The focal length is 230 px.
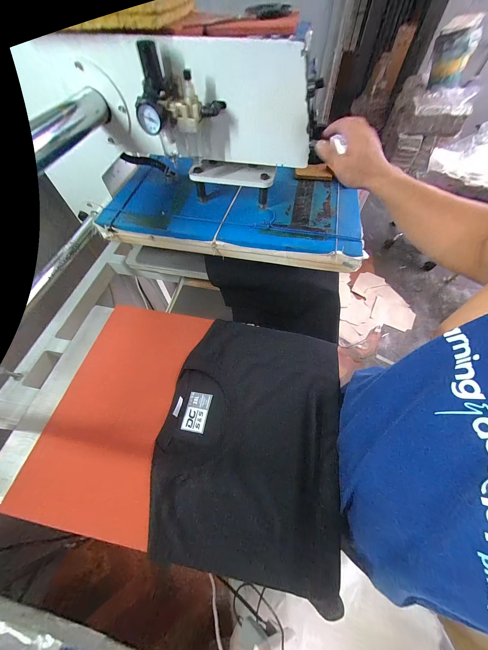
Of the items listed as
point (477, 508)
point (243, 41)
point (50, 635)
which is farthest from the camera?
point (50, 635)

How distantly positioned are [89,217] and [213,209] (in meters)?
0.414

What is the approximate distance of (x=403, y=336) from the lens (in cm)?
155.7

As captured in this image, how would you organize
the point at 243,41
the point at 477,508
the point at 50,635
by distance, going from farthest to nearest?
the point at 50,635, the point at 243,41, the point at 477,508

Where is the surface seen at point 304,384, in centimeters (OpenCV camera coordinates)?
(12.2, 12.1, 45.6)

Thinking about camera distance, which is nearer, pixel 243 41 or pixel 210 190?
pixel 243 41

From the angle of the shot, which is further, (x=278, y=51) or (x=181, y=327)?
(x=181, y=327)

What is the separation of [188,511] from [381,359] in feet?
4.851

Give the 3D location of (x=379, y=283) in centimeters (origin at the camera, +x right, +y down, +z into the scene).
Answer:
(108.3, -32.8, 179.9)

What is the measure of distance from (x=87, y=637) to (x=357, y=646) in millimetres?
691

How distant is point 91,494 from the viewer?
35.8cm

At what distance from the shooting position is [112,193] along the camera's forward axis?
1.988ft

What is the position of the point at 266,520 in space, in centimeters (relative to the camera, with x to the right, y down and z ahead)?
(3.4, 29.2, 33.6)

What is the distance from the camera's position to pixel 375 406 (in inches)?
11.18

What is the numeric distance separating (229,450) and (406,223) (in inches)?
20.35

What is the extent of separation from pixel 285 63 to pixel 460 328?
45.4 centimetres

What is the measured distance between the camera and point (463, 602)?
0.512 feet

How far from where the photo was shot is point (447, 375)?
20.0cm

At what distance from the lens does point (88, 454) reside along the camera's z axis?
385mm

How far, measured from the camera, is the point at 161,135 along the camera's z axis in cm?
41.8

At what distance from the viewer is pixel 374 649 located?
593 millimetres

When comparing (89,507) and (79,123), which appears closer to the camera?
(89,507)

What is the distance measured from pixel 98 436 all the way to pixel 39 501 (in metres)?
0.110
